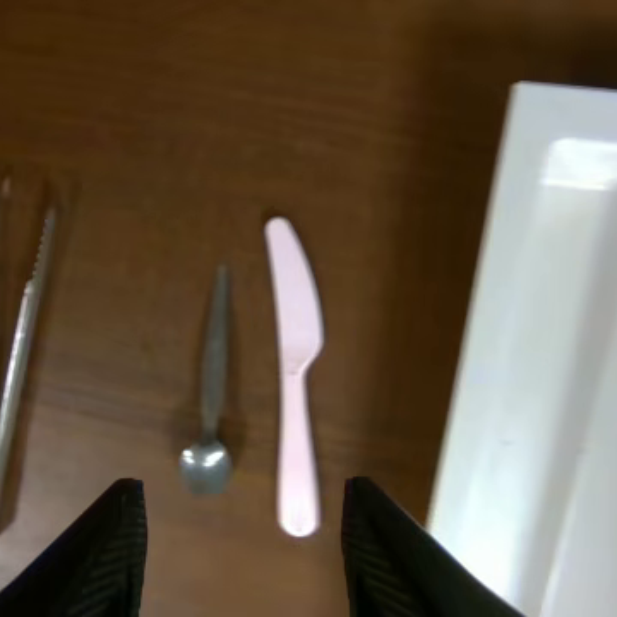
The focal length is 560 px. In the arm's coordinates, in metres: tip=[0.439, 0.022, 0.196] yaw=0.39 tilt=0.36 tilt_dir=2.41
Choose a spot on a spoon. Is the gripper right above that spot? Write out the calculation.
Spoon: at (206, 460)
Spot straight below the gripper: (309, 324)
Gap right in the image ≈ -0.055 m
Gap up in the image ≈ -0.077 m
Image right, in the arm's axes = (cos(yaw), sin(yaw)) = (cos(0.39), sin(0.39)) = (0.925, 0.380)
Image up, in the arm's axes = (-sin(yaw), cos(yaw)) = (-0.380, 0.925)
Move = gap right × image right + gap up × image up = -0.055 × (0.925, 0.380) + (-0.077) × (-0.380, 0.925) = (-0.022, -0.092) m
Goal = tip + move = (0.439, 0.022) + (-0.022, -0.092) = (0.417, -0.070) m
Distance to move = √((-0.022)² + (-0.092)²) = 0.095 m
Lined up (within 0.02 m)? 0.095 ≥ 0.02, so no
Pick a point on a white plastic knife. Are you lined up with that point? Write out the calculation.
White plastic knife: at (293, 283)
Spot straight below the gripper: (309, 324)
Gap right in the image ≈ -0.008 m
Gap up in the image ≈ 0.022 m
Image right, in the arm's axes = (cos(yaw), sin(yaw)) = (cos(0.39), sin(0.39)) = (0.925, 0.380)
Image up, in the arm's axes = (-sin(yaw), cos(yaw)) = (-0.380, 0.925)
Move = gap right × image right + gap up × image up = -0.008 × (0.925, 0.380) + 0.022 × (-0.380, 0.925) = (-0.016, 0.017) m
Goal = tip + move = (0.439, 0.022) + (-0.016, 0.017) = (0.423, 0.039) m
Distance to move = √((-0.016)² + 0.017²) = 0.023 m
Lined up (within 0.02 m)? 0.023 ≥ 0.02, so no
